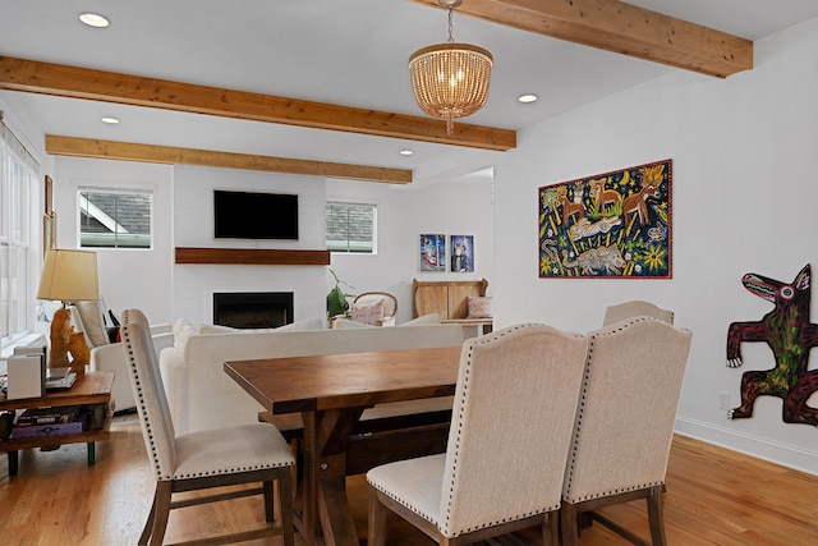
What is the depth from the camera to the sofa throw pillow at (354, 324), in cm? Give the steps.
Edge pixels: (331, 327), (377, 327)
Physical span parallel to the image plane ≈ 30.7 cm
Span in pixels = 377 − 331 = 46 px
Focal length ≈ 560 px
Distance = focal length × physical span ÷ span in pixels = 560 × 30.7 ÷ 46 = 373.7 cm
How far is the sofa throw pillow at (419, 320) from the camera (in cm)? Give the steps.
Edge pixels: (398, 325), (440, 319)
Physical span parallel to the image plane ≈ 31.2 cm
Span in pixels = √((440 − 398)² + (325 − 319)²) = 42 px
Distance = focal length × physical span ÷ span in pixels = 560 × 31.2 ÷ 42 = 416.0 cm
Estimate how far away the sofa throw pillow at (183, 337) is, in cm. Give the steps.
Edge pixels: (189, 321), (173, 347)
Physical span parallel to the image plane ≈ 18.7 cm
Span in pixels = √((189 − 173)² + (347 − 321)²) = 31 px
Distance = focal length × physical span ÷ span in pixels = 560 × 18.7 ÷ 31 = 337.8 cm
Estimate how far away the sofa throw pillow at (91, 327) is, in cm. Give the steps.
Edge pixels: (86, 301), (99, 346)
Physical span parallel to the image plane ≈ 37.8 cm
Span in pixels = √((99 − 86)² + (346 − 301)²) = 47 px
Distance = focal length × physical span ÷ span in pixels = 560 × 37.8 ÷ 47 = 450.4 cm
